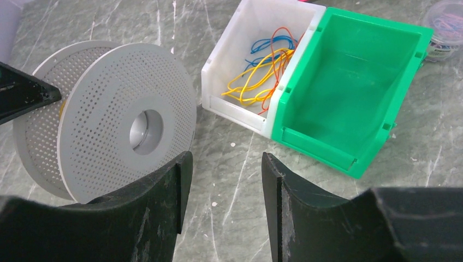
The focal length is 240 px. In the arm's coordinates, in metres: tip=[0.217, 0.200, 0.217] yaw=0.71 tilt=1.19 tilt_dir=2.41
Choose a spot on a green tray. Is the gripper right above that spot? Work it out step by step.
Green tray: pixel (341, 99)
Going straight down, the gripper lands at: (278, 183)
Offset right in the image ≈ 0.099 m
Offset up in the image ≈ 0.117 m
Image right, in the arm's axes = (cos(yaw), sin(yaw)) = (cos(0.71), sin(0.71)) = (0.758, 0.652)
Image up, in the arm's axes = (-sin(yaw), cos(yaw)) = (-0.652, 0.758)
Move = offset right * image right + offset up * image up = 0.099 * (0.758, 0.652) + 0.117 * (-0.652, 0.758) = (-0.001, 0.153) m
Target = tip + move = (0.217, 0.200) + (-0.001, 0.153) = (0.216, 0.353) m
Length of the move = sqrt((-0.001)^2 + 0.153^2) = 0.153 m
Lined up (within 0.02 m)? 0.153 >= 0.02, so no
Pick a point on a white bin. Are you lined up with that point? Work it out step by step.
White bin: pixel (261, 16)
Going straight down, the gripper lands at: (278, 183)
Offset right in the image ≈ -0.003 m
Offset up in the image ≈ 0.252 m
Image right, in the arm's axes = (cos(yaw), sin(yaw)) = (cos(0.71), sin(0.71)) = (0.758, 0.652)
Image up, in the arm's axes = (-sin(yaw), cos(yaw)) = (-0.652, 0.758)
Move = offset right * image right + offset up * image up = -0.003 * (0.758, 0.652) + 0.252 * (-0.652, 0.758) = (-0.167, 0.189) m
Target = tip + move = (0.217, 0.200) + (-0.167, 0.189) = (0.050, 0.389) m
Length of the move = sqrt((-0.167)^2 + 0.189^2) = 0.252 m
Lined up (within 0.02 m)? 0.252 >= 0.02, so no
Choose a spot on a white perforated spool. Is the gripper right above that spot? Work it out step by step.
White perforated spool: pixel (135, 82)
Going straight down, the gripper lands at: (278, 183)
Offset right in the image ≈ -0.107 m
Offset up in the image ≈ 0.088 m
Image right, in the arm's axes = (cos(yaw), sin(yaw)) = (cos(0.71), sin(0.71)) = (0.758, 0.652)
Image up, in the arm's axes = (-sin(yaw), cos(yaw)) = (-0.652, 0.758)
Move = offset right * image right + offset up * image up = -0.107 * (0.758, 0.652) + 0.088 * (-0.652, 0.758) = (-0.138, -0.003) m
Target = tip + move = (0.217, 0.200) + (-0.138, -0.003) = (0.079, 0.197) m
Length of the move = sqrt((-0.138)^2 + (-0.003)^2) = 0.138 m
Lined up (within 0.02 m)? 0.138 >= 0.02, so no
